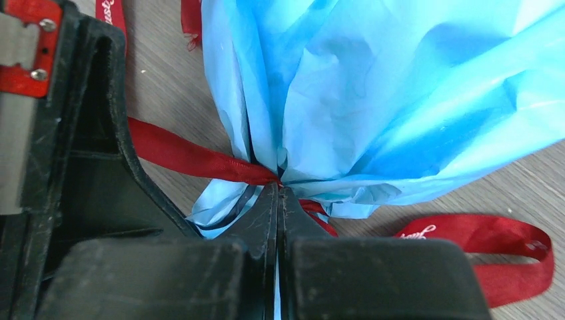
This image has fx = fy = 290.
**Of pixel column 490, row 144 and pixel column 143, row 99, which has the smaller depth?**
pixel column 490, row 144

**Tell me the distance from the viewpoint to pixel column 208, row 97. Report lengths in cm. Leave out the unit.**
19.4

**Pixel column 228, row 98 or pixel column 318, row 221: which one is nearer the camera?**
pixel column 228, row 98

**Which one is closer to the lens, pixel column 251, row 54 or pixel column 19, row 298, in this image?**
pixel column 19, row 298

**I'm wondering how far pixel column 251, row 54 is from pixel column 19, row 298. Report lengths in cm. Leave out the unit.**
11.7

